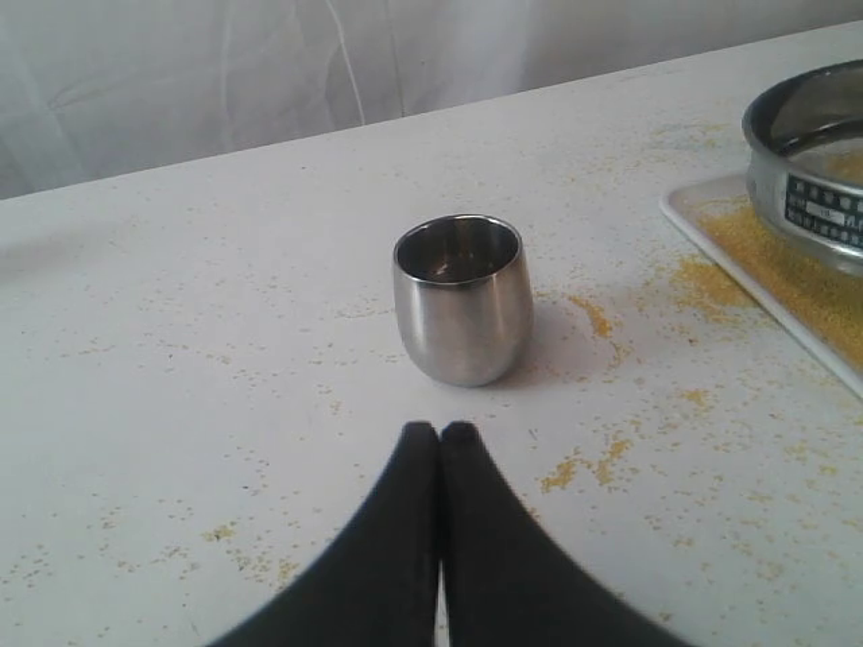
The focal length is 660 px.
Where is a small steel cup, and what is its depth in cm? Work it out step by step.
Position in the image: (460, 268)
Endpoints: (449, 216), (477, 385)
Apparent span = sqrt((477 - 449)**2 + (385 - 216)**2) = 171 px
True span ~ 9.1 cm
Distance from the camera = focal length * true span / apparent span = 660 * 9.1 / 171 = 35.1 cm
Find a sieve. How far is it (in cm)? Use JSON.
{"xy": [804, 121], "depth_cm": 45.6}
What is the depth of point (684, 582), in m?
0.253
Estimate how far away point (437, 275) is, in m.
0.365
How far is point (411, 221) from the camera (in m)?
0.510
